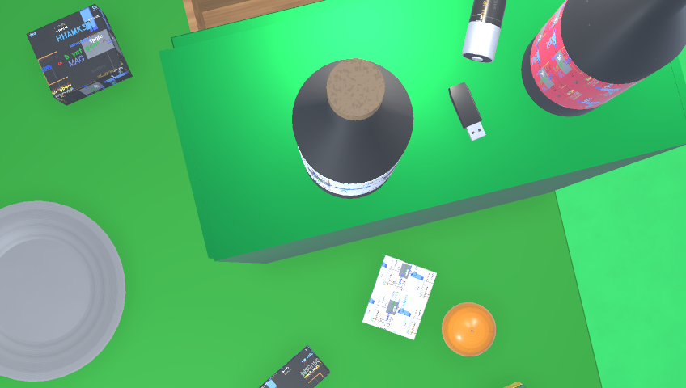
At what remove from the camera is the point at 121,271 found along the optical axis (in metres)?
1.404

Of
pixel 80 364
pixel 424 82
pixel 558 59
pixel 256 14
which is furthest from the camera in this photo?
pixel 80 364

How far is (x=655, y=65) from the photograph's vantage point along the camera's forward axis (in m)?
0.644

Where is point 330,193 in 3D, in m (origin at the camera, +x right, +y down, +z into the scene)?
(-0.010, 0.000, 0.818)

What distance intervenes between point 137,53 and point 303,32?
2.169 ft

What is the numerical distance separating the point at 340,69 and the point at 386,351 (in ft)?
3.053

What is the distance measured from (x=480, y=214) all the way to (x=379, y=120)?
0.854 meters

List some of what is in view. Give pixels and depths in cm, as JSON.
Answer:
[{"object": "battery", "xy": [484, 30], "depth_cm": 81.4}]

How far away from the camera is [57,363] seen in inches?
55.15

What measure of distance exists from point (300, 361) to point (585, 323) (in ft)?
1.289

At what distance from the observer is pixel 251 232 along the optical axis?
82.8 cm

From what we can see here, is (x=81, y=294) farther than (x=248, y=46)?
Yes

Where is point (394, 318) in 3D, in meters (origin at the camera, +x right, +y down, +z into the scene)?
(0.069, 0.167, 1.400)

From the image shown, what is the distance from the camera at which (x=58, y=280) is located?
1420mm

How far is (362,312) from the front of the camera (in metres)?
1.422

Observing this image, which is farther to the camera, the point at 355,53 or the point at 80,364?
the point at 80,364

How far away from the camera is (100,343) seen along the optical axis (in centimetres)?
139.9

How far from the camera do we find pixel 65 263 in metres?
1.422
